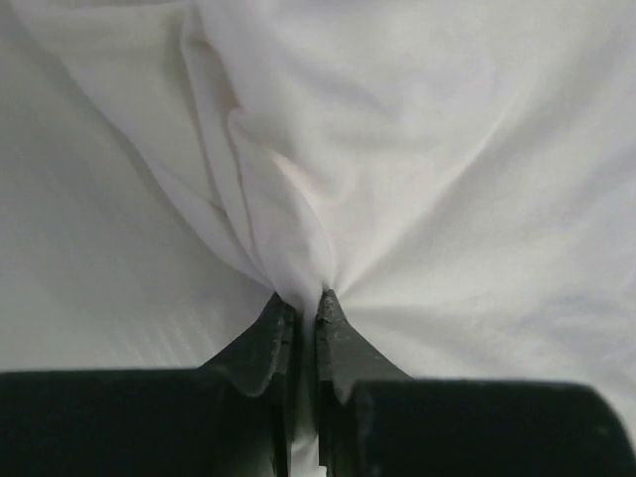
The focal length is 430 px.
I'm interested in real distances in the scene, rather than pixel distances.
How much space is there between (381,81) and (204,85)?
2.01 inches

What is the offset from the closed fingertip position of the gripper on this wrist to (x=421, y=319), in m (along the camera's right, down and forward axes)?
(0.044, 0.011, 0.014)

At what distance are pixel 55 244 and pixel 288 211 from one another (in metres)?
0.072

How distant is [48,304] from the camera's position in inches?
5.26

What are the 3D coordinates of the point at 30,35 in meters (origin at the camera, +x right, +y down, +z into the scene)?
(-0.074, -0.052, 0.107)

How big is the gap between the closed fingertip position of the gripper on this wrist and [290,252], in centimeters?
2.5

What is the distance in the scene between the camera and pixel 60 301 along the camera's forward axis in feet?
0.441

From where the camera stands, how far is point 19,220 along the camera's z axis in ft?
0.402

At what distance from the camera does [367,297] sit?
0.152 metres

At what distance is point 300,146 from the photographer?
4.94 inches

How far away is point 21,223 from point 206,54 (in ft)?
0.240

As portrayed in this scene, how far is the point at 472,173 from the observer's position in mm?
144

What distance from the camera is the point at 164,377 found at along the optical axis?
3.4cm

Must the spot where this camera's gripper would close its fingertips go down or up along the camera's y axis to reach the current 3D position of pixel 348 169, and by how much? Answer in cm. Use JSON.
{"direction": "up", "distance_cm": 4.2}

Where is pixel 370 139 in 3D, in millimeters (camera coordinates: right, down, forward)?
(16, -30, 132)

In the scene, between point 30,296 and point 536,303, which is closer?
point 30,296

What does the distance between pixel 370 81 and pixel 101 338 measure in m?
0.120

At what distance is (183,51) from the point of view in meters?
0.112

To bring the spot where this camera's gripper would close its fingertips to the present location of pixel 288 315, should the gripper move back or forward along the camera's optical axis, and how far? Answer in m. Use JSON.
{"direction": "back", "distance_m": 0.035}

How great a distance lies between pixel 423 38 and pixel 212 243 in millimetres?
88

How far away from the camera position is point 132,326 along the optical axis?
0.143 metres

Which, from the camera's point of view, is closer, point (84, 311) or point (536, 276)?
point (84, 311)

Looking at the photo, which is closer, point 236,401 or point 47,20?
point 236,401

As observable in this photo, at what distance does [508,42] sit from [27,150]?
145 millimetres

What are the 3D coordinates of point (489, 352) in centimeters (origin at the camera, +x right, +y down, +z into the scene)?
(7.2, 4.8, 17.8)

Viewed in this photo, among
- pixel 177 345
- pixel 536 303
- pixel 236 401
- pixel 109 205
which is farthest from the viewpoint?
pixel 536 303

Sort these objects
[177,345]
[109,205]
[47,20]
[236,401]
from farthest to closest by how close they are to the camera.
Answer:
[177,345] > [109,205] > [47,20] > [236,401]
